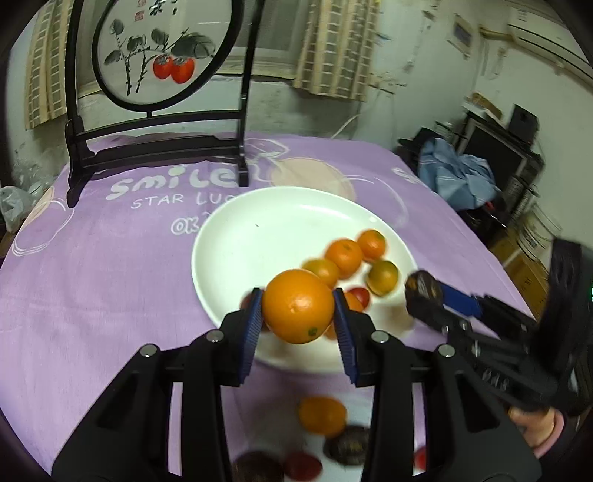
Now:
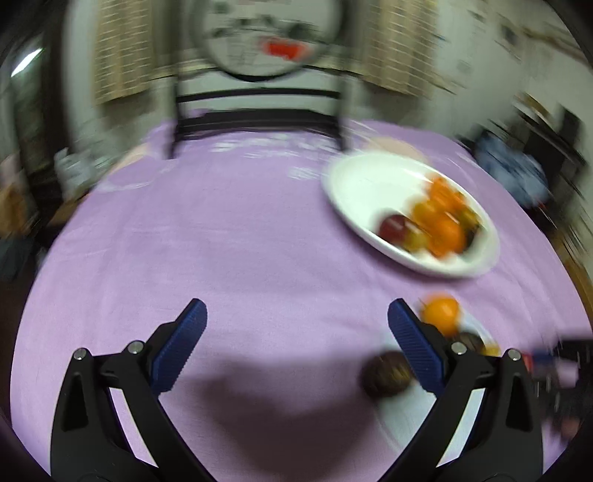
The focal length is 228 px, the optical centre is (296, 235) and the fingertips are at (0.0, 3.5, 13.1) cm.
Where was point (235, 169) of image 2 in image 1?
[117, 226]
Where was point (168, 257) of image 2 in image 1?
[59, 344]
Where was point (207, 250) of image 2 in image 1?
[86, 336]
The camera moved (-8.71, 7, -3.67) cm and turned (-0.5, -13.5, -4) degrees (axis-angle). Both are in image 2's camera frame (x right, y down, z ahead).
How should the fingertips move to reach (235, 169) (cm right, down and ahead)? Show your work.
Same point in image 1: (117, 226)
Lens distortion: large, but it mostly cancels out here
Corrected for the turn = (117, 226) rotated by (0.5, 13.5, 4) degrees = (192, 216)
Disparity in y = 216 - 169 = 47 px
Pixels from centre = 216 - 235 = -19 px
Depth = (focal length × move down - pixels from centre × move ahead) / disparity = (228 × 7 - (-19) × (-3.67)) / 47 = (1596 - 69.73) / 47 = 1526.27 / 47 = 32.5 cm
Right of the camera ≈ -9.1 cm
Down from the camera ≈ -9.9 cm
Offset = (right, down, depth) - fingertips = (-9.1, -9.9, 32.5) - (0.0, 3.5, 13.1) = (-9.1, -13.4, 19.4) cm
Between the fingers? no
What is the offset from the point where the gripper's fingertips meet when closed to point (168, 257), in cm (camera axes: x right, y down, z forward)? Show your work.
Same point in image 1: (59, 344)
Lens distortion: too large to triangulate
Depth by eye ≈ 20.4 cm
Right of the camera ≈ -13.0 cm
Down from the camera ≈ 2.3 cm
Offset = (right, down, depth) - fingertips = (-13.0, 2.3, 20.4) - (0.0, 3.5, 13.1) = (-13.0, -1.2, 7.3) cm
Between the fingers? no
